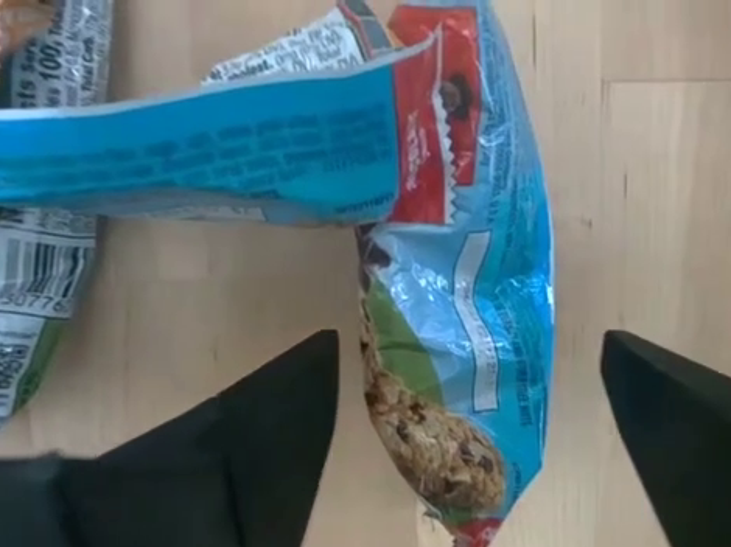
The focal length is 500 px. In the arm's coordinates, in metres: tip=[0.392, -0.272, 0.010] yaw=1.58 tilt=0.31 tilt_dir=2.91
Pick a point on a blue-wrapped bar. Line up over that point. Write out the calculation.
Blue-wrapped bar: pixel (458, 311)
Where the gripper would land: (468, 361)
Offset right in the image ~ -0.006 m
Offset up in the image ~ 0.014 m
Image right, in the arm's axes = (cos(yaw), sin(yaw)) = (cos(1.58), sin(1.58)) = (-0.009, 1.000)
Image up, in the arm's axes = (-sin(yaw), cos(yaw)) = (-1.000, -0.009)
Move = offset right * image right + offset up * image up = -0.006 * (-0.009, 1.000) + 0.014 * (-1.000, -0.009) = (-0.014, -0.006) m
New position = tip + move = (0.392, -0.272) + (-0.014, -0.006) = (0.378, -0.278) m
Length of the move = sqrt((-0.014)**2 + (-0.006)**2) = 0.015 m
Lined up already (within 0.02 m)? 0.015 < 0.02, so yes
